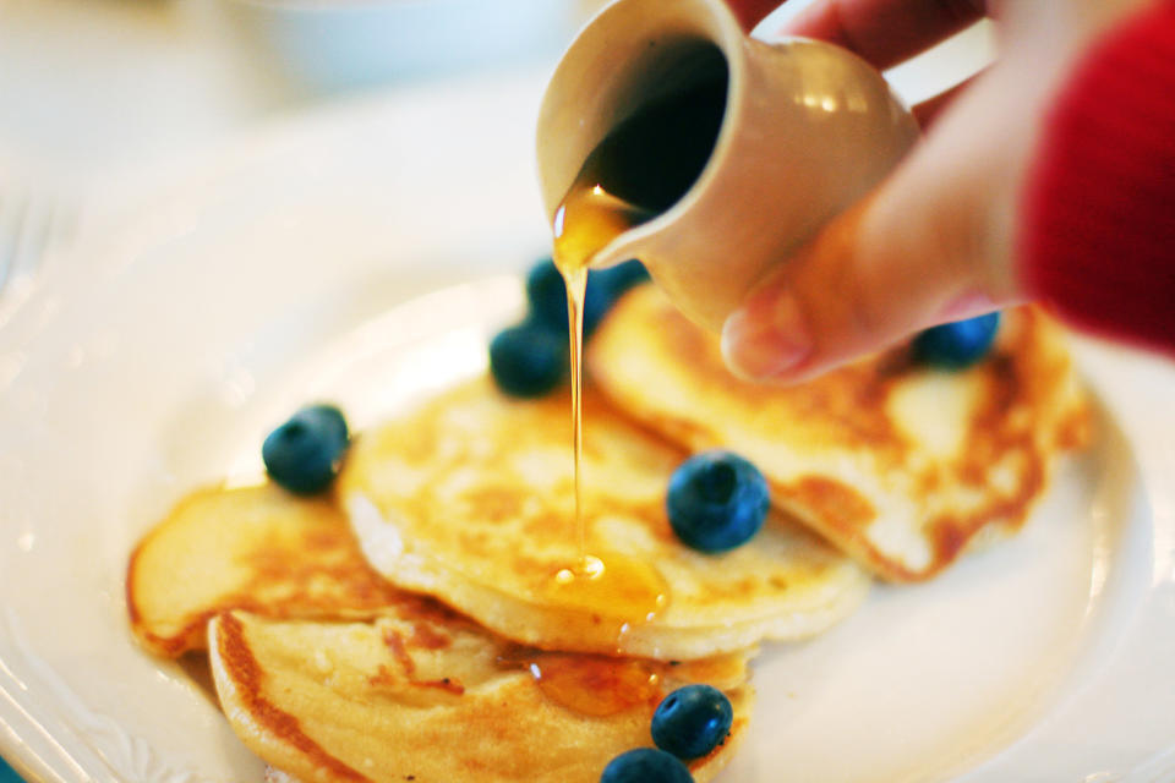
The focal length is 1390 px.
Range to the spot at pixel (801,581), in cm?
about 21.1 centimeters
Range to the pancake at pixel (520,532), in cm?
about 21.2 centimeters
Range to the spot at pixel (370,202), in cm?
about 27.9 centimeters
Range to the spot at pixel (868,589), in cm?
about 21.8 centimeters
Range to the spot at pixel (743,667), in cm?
about 20.2 centimeters
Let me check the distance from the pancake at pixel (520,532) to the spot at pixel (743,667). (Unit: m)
about 0.039 meters
